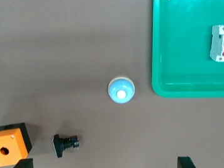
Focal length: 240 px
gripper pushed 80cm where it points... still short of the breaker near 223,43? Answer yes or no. No
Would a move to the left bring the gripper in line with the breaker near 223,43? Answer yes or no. No
